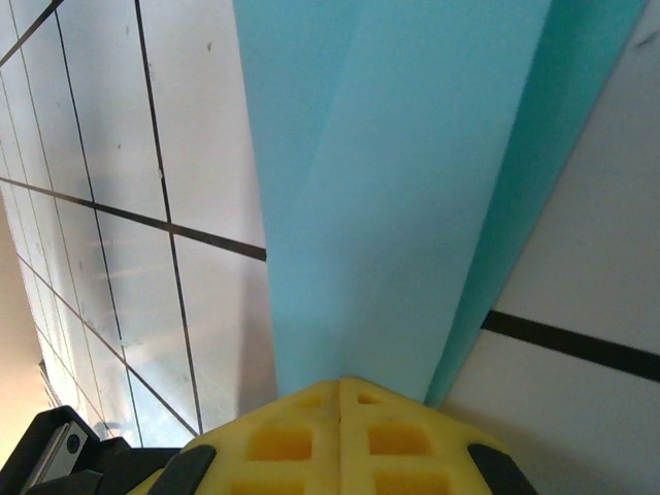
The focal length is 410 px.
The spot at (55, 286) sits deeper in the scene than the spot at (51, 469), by 25.5 centimetres.
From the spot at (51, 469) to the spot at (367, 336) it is 11.4 centimetres.
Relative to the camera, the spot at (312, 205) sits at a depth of 8.6 centimetres.
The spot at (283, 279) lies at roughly 9.9 centimetres from the camera.
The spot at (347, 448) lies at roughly 6.3 centimetres from the camera.
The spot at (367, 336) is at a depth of 8.3 centimetres.
